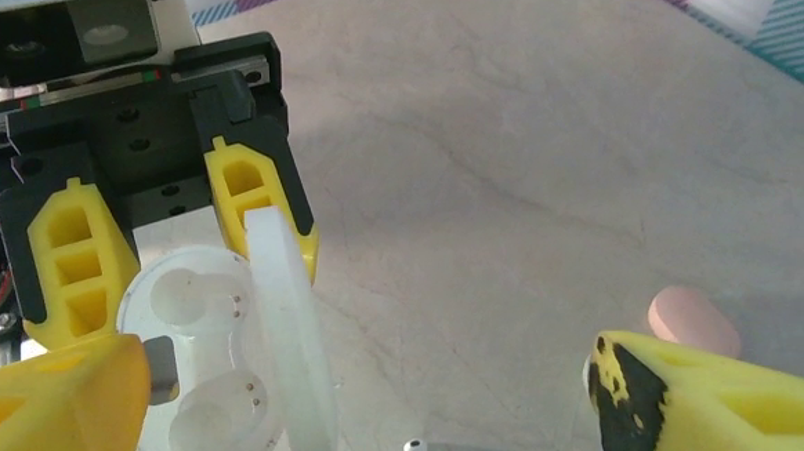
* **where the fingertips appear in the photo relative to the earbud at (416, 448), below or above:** Above
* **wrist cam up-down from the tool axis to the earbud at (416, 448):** Down by 254 mm
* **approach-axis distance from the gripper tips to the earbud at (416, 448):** 165 mm
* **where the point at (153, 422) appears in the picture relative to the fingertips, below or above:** Below
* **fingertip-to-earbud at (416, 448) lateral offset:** Right by 35 mm
